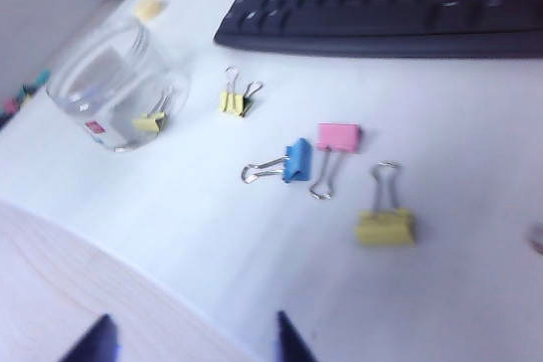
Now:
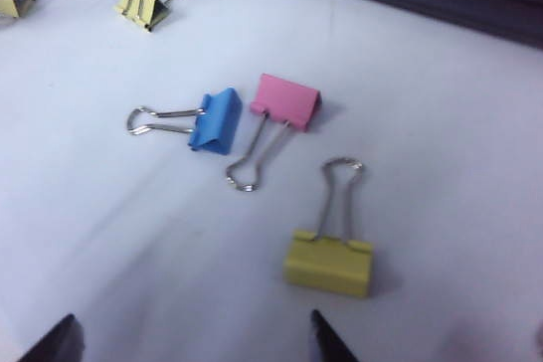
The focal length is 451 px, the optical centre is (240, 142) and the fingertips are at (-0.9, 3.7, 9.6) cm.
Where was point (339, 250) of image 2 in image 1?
[389, 218]
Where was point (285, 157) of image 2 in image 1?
[347, 172]
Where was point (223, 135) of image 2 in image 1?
[303, 168]
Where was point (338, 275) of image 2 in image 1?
[389, 231]
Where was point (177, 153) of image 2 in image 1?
[277, 187]
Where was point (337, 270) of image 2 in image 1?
[388, 228]
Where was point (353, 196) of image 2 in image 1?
[395, 184]
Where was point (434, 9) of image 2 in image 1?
[424, 53]
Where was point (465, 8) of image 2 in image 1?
[444, 47]
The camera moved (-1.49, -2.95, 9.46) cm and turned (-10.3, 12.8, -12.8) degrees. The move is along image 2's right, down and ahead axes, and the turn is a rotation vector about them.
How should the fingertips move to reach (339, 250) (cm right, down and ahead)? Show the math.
In image 1: (389, 218)
Lens distortion: small
Corrected for the turn = (389, 218) rotated by (10.3, -12.8, 12.8) degrees = (272, 153)
Disparity in y = 153 - 250 = -97 px
Pixels from centre = 153 - 142 = 11 px
Depth = (focal length · move down - pixels from centre · move ahead) / disparity = (451 · (-2.95) - 11 · 9.46) / (-97) = (-1330.45 - 104.06) / (-97) = -1434.51 / (-97) = 14.8 cm
Right of the camera = (x - centre x) · depth / focal length = (339 - 240) · 14.8 / 451 = 3.2 cm
Down from the camera = (y - centre y) · depth / focal length = (250 - 142) · 14.8 / 451 = 3.5 cm
Offset = (right, down, depth) - fingertips = (3.2, 3.5, 14.8) - (-0.9, 3.7, 9.6) = (4.1, -0.2, 5.2) cm
Would the fingertips close on that exact spot? no
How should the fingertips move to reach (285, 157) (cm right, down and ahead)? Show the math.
In image 1: (347, 172)
Lens distortion: small
Corrected for the turn = (347, 172) rotated by (10.3, -12.8, 12.8) degrees = (245, 103)
Disparity in y = 103 - 157 = -54 px
Pixels from centre = 103 - 142 = -39 px
Depth = (focal length · move down - pixels from centre · move ahead) / disparity = (451 · (-2.95) - (-39) · 9.46) / (-54) = (-1330.45 - (-368.94)) / (-54) = -961.51 / (-54) = 17.8 cm
Right of the camera = (x - centre x) · depth / focal length = (285 - 240) · 17.8 / 451 = 1.8 cm
Down from the camera = (y - centre y) · depth / focal length = (157 - 142) · 17.8 / 451 = 0.6 cm
Offset = (right, down, depth) - fingertips = (1.8, 0.6, 17.8) - (-0.9, 3.7, 9.6) = (2.7, -3.1, 8.2) cm
Would the fingertips close on that exact spot? no
